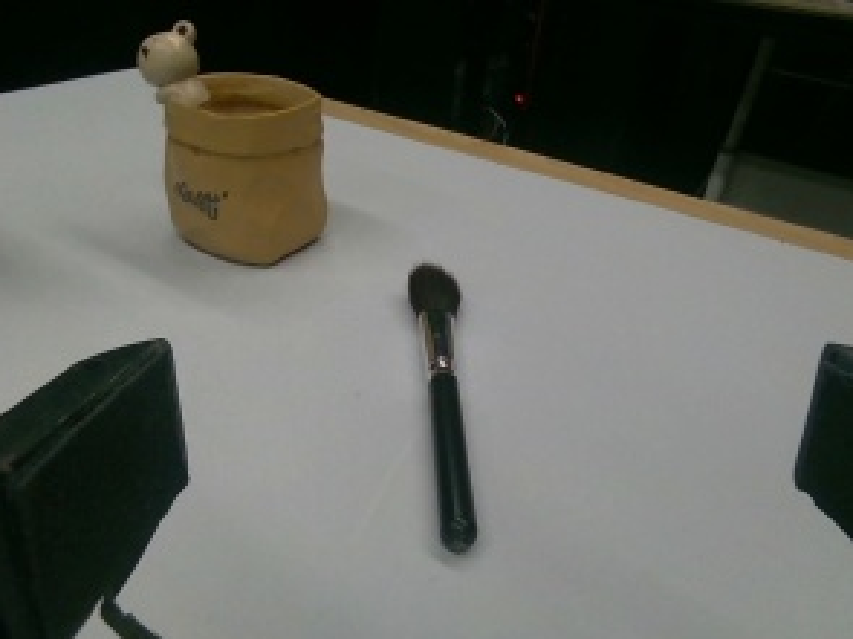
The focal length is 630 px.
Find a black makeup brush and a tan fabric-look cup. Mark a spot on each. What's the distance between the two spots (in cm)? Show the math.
Black makeup brush: at (432, 284), depth ~ 28.7 cm
Tan fabric-look cup: at (247, 140), depth ~ 28.4 cm
Offset in the image plane ~ 10.6 cm
Depth offset = 28.7 - 28.4 = 0.3 cm
Total distance = sqrt(offset in the image plane**2 + depth offset**2) = sqrt(10.6**2 + 0.3**2) = 10.6 cm
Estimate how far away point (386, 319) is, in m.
0.29
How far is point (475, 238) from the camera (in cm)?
36.9
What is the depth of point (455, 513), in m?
0.19
